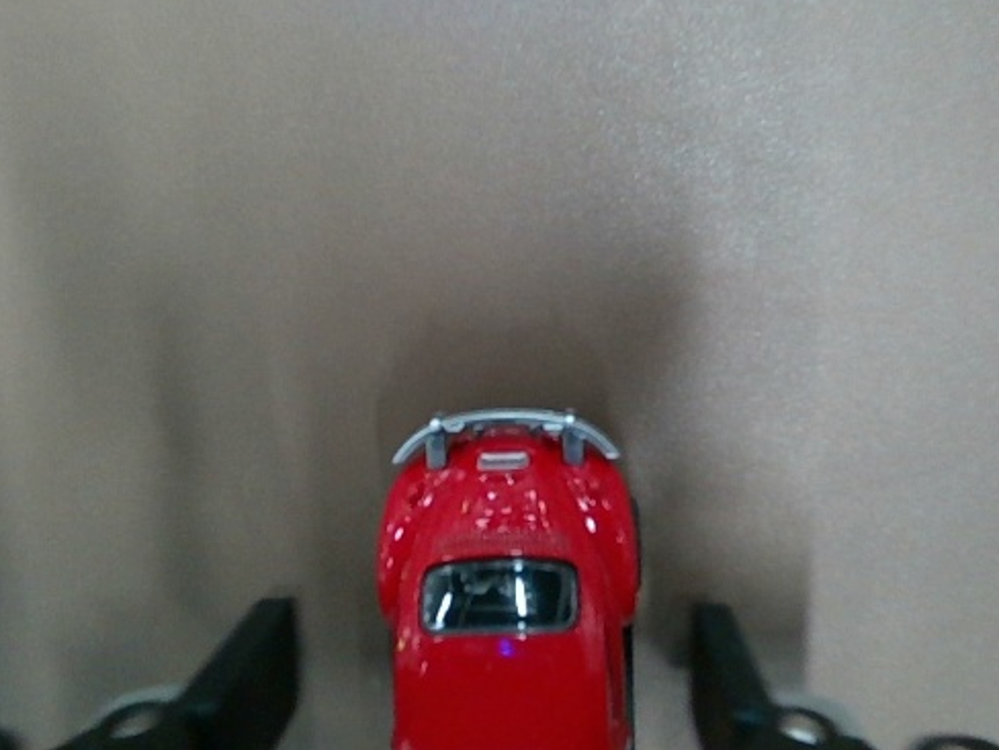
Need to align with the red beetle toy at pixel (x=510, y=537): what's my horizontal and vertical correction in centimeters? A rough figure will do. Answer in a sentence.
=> The sideways and vertical offset from the gripper's axis to the red beetle toy at pixel (x=510, y=537) is 0 centimetres right and 3 centimetres up.
